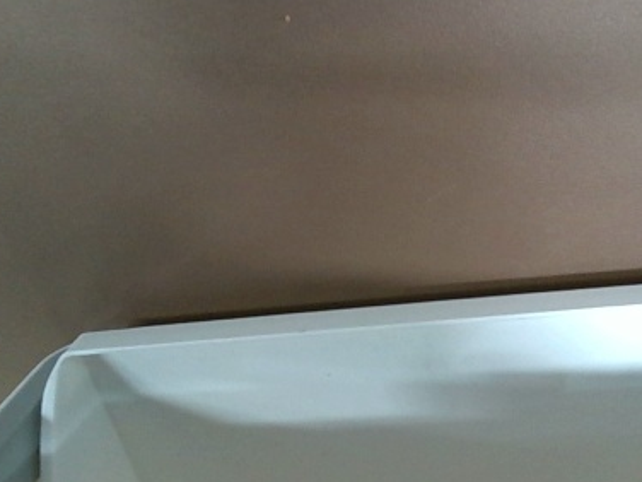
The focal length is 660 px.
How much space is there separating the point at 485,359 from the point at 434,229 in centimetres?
4.3

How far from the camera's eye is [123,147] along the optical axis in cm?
21.0

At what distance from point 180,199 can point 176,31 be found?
51 mm

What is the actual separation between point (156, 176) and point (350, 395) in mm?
92

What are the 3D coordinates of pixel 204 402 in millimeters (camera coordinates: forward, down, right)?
(225, 54, -39)

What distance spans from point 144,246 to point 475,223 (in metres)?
0.108

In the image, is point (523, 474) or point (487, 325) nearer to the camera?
point (487, 325)

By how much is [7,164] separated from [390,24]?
12.8 cm

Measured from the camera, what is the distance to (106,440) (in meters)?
0.232

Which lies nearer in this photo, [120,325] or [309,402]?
[309,402]

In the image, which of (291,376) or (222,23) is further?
(291,376)

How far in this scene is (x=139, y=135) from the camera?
0.680ft

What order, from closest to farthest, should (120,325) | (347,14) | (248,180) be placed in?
(347,14)
(248,180)
(120,325)

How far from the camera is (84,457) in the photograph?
222 millimetres

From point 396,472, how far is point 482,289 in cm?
7.1

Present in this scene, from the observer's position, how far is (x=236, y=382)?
0.218m

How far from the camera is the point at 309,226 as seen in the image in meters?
0.211

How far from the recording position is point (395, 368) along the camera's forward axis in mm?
205

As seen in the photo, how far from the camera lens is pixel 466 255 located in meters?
0.207

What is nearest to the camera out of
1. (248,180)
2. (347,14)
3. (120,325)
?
(347,14)

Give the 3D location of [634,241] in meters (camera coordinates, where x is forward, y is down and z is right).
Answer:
(0.195, 0.000, 0.096)

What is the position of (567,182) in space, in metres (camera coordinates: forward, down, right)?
(0.190, -0.017, 0.073)

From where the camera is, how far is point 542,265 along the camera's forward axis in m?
0.204
